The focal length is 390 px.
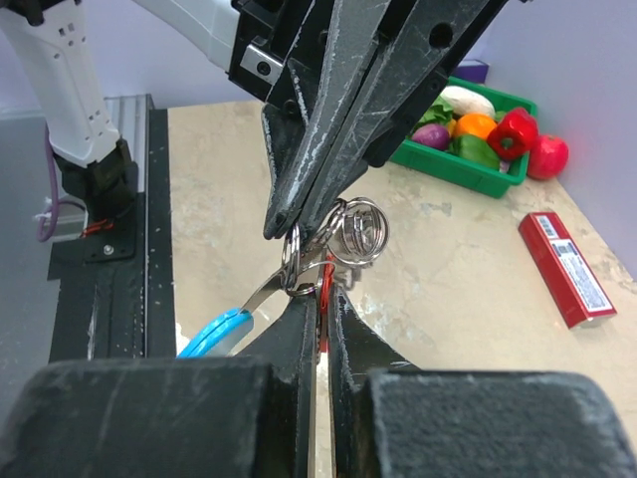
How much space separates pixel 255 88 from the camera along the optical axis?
0.268 metres

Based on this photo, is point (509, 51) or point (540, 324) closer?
point (540, 324)

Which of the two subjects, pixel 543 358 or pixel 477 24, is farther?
pixel 543 358

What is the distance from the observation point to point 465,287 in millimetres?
590

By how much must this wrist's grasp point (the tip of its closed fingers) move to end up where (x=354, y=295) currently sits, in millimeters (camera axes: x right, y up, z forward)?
(43, -55, 420)

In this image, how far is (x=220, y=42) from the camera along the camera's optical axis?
256mm

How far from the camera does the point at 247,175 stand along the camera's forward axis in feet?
2.259

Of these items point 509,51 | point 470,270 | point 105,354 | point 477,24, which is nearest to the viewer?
point 477,24

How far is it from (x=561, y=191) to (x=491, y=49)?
372 mm

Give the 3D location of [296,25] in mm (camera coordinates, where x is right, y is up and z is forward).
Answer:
(-13, 94, 166)

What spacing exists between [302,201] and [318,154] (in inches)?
0.57

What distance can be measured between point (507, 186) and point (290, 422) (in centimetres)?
69.7

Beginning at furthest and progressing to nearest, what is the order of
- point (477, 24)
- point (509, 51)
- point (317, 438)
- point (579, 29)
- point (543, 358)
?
point (509, 51)
point (579, 29)
point (543, 358)
point (317, 438)
point (477, 24)

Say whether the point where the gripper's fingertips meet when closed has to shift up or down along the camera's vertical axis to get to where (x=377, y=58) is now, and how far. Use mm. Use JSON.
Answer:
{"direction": "up", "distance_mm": 76}

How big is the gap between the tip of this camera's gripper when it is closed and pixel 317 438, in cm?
37.4

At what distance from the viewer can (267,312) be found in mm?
545

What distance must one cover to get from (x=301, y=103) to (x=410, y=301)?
1.557ft

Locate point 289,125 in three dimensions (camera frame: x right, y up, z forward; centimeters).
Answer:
(-1.5, 4.8, 15.9)

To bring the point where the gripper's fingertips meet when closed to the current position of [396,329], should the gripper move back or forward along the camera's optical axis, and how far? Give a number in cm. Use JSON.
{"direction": "forward", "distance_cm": 39.5}

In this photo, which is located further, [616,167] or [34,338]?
[616,167]

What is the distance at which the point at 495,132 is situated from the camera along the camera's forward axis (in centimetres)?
67.8

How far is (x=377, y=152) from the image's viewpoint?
0.176 m

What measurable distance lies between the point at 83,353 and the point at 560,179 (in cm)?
83.0

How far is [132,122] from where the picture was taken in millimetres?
742

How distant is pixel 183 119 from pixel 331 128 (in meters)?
0.738

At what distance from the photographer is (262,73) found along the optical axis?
172 mm

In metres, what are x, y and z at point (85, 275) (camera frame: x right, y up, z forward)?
(-0.342, -0.043, 0.550)
